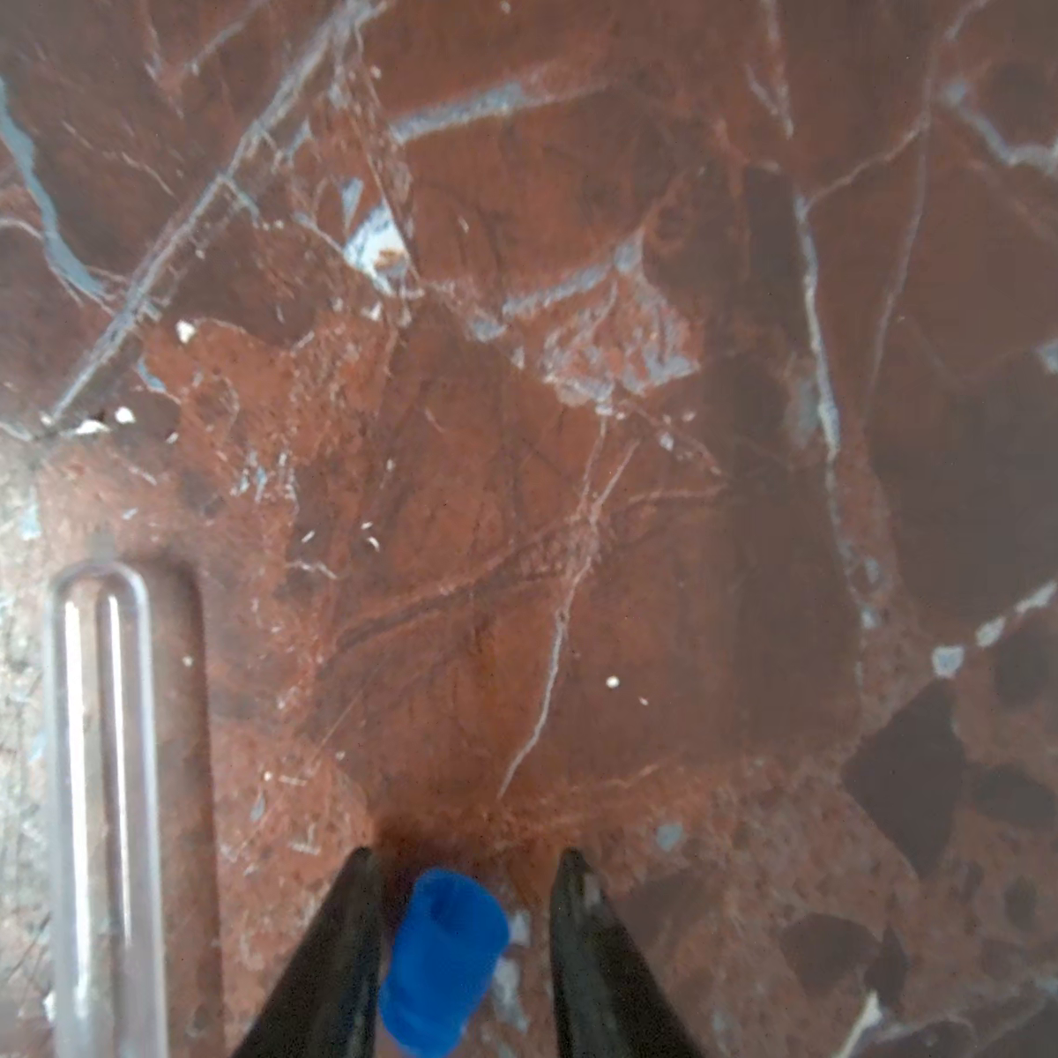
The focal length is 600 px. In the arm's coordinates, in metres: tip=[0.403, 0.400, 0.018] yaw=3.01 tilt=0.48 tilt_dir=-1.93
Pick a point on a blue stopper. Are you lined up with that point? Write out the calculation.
Blue stopper: pixel (453, 935)
Going straight down, the gripper lands at: (461, 864)
Offset right in the picture ≈ -0.002 m
Offset up in the picture ≈ -0.007 m
Picture right, in the arm's axes = (cos(yaw), sin(yaw)) = (cos(3.01), sin(3.01)) = (-0.991, 0.131)
Picture up, in the arm's axes = (-sin(yaw), cos(yaw)) = (-0.131, -0.991)
Move = offset right × picture right + offset up × picture up = -0.002 × (-0.991, 0.131) + (-0.007) × (-0.131, -0.991) = (0.003, 0.007) m
New position = tip + move = (0.403, 0.400) + (0.003, 0.007) = (0.406, 0.407) m
Length of the move = √(0.003² + 0.007²) = 0.008 m
Lined up (within 0.02 m)? 0.008 < 0.02, so yes
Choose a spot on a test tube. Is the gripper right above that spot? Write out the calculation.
Test tube: pixel (100, 689)
Going straight down, the gripper lands at: (461, 864)
Offset right in the picture ≈ -0.056 m
Offset up in the picture ≈ 0.028 m
Picture right, in the arm's axes = (cos(yaw), sin(yaw)) = (cos(3.01), sin(3.01)) = (-0.991, 0.131)
Picture up, in the arm's axes = (-sin(yaw), cos(yaw)) = (-0.131, -0.991)
Move = offset right × picture right + offset up × picture up = -0.056 × (-0.991, 0.131) + 0.028 × (-0.131, -0.991) = (0.052, -0.035) m
New position = tip + move = (0.403, 0.400) + (0.052, -0.035) = (0.455, 0.365) m
Length of the move = √(0.052² + (-0.035)²) = 0.063 m
Lined up (within 0.02 m)? 0.063 ≥ 0.02, so no
